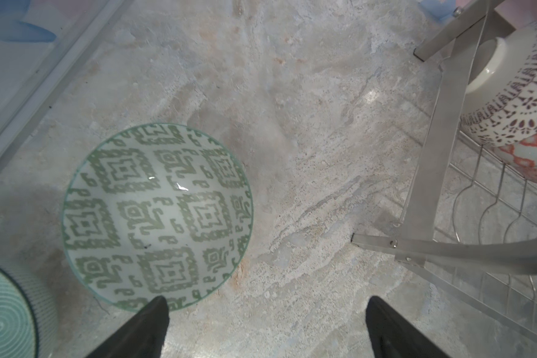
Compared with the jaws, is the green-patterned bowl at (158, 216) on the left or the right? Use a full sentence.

For alignment with the green-patterned bowl at (158, 216), the direction of travel is left.

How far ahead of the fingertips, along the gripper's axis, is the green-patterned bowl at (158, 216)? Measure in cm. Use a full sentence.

The gripper's remaining advance to be level with the green-patterned bowl at (158, 216) is 9.8 cm.

